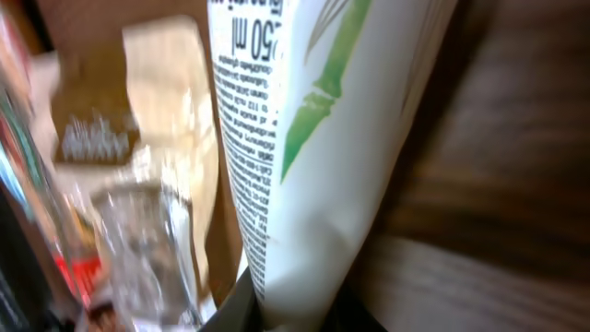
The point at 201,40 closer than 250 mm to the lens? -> yes
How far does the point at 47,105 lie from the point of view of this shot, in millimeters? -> 175 mm
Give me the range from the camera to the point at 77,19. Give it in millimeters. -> 173 mm
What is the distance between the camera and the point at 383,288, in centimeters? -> 10.8 cm
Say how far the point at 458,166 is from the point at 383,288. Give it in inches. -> 2.1 in
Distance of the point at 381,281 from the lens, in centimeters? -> 10.8 cm
